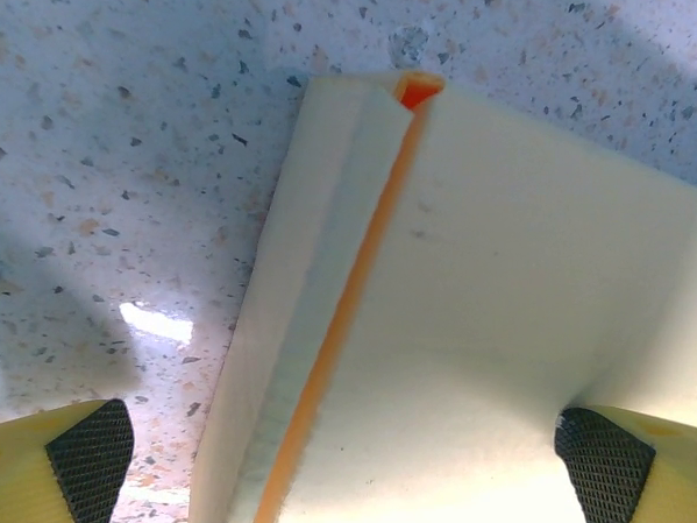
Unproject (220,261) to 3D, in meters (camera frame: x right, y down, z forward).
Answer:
(-0.027, 0.000, 0.096)

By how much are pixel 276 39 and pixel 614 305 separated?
0.258 feet

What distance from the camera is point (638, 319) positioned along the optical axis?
86 mm

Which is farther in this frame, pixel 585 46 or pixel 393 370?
pixel 585 46

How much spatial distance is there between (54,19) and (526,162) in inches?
3.06

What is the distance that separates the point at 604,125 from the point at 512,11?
40 millimetres

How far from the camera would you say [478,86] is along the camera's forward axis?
0.098 meters

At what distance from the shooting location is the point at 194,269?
95 mm

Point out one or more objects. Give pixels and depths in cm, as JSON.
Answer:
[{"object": "paper box", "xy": [434, 376], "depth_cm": 7.5}, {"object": "bare table", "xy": [108, 155], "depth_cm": 8.1}]

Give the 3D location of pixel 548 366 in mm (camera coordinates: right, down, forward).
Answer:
(36, 19, 82)

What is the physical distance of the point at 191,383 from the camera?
106mm

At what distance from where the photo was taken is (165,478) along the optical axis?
11.4 cm

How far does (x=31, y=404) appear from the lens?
9.5cm

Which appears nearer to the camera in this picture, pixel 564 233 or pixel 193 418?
pixel 564 233

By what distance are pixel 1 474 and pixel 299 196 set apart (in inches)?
2.27

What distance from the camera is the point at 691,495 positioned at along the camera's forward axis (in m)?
0.062

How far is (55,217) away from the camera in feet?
0.270
